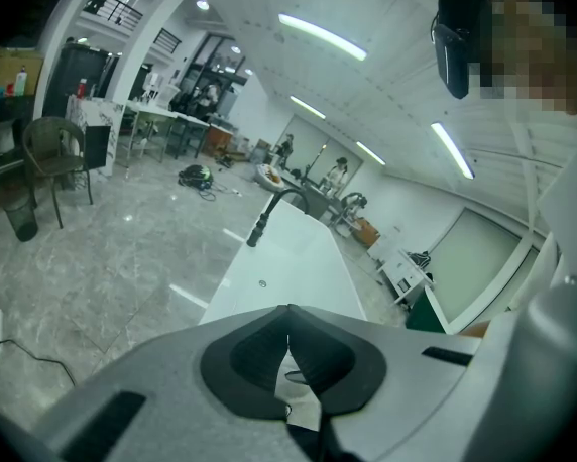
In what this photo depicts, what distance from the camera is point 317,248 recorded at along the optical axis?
5.047 ft

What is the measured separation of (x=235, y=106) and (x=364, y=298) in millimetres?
7386

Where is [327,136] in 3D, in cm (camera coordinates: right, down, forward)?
(162.1, -387.9, 560.5)

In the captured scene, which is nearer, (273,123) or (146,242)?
(146,242)

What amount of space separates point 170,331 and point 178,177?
2.077m

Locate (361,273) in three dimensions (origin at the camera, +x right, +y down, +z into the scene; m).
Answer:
(1.430, 0.839, 2.785)

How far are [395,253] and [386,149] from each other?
324.0 centimetres

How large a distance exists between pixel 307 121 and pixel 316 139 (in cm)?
82.8

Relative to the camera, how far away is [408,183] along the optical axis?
4.404 metres

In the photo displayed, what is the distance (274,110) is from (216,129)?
321.7cm

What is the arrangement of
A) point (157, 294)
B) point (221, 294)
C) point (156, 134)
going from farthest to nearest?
point (156, 134), point (157, 294), point (221, 294)

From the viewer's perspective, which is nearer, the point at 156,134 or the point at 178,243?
the point at 178,243

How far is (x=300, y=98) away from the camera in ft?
13.736

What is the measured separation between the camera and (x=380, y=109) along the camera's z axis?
94.56 inches

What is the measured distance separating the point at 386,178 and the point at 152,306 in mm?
7472

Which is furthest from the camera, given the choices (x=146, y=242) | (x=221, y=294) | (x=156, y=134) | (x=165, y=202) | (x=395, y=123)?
(x=395, y=123)

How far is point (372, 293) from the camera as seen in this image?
2.363 meters

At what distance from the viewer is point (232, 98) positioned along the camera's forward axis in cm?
471.2

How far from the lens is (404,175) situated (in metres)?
4.529

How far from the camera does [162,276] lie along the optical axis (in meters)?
0.810

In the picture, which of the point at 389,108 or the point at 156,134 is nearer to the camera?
the point at 156,134

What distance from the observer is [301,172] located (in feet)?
20.247

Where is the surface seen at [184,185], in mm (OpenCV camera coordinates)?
(-1422, -628, 1782)
